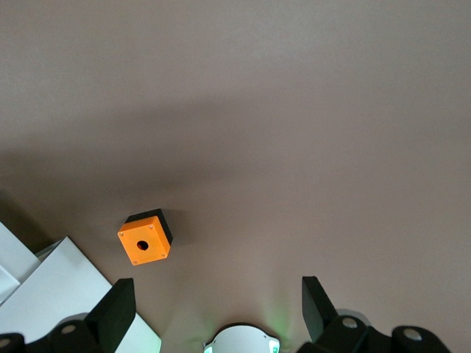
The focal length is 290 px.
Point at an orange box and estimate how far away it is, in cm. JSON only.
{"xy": [146, 238], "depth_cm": 52.7}
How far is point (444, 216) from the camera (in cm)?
58.9
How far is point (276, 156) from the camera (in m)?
0.537
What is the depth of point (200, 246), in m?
0.608
